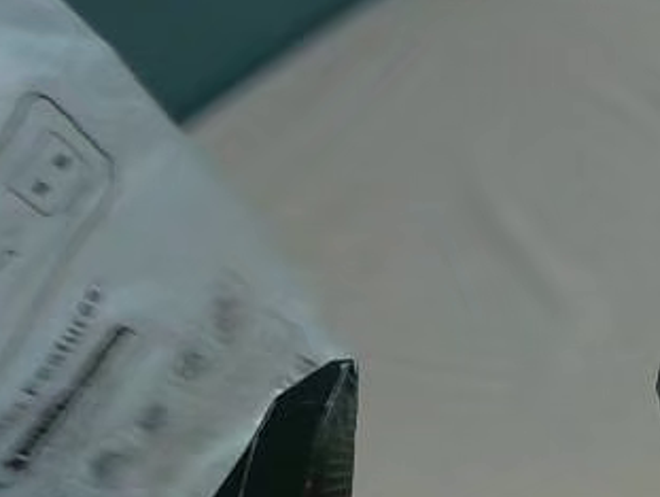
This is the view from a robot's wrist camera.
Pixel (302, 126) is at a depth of 806 millimeters.
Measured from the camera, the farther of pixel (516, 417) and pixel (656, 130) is pixel (656, 130).
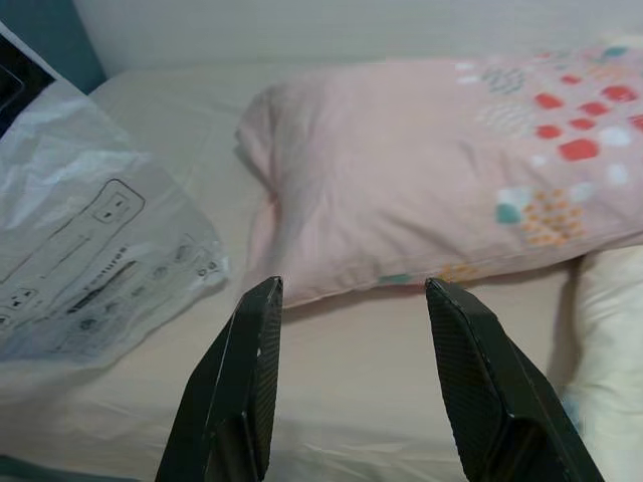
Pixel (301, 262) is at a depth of 379 millimeters.
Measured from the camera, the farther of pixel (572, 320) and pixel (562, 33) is pixel (562, 33).
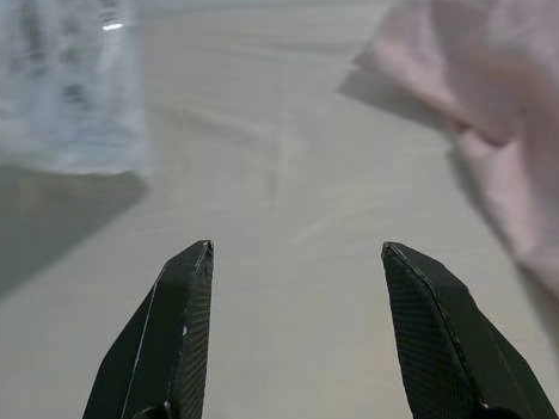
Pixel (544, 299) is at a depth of 291 millimeters.
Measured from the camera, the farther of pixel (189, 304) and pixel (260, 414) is pixel (260, 414).
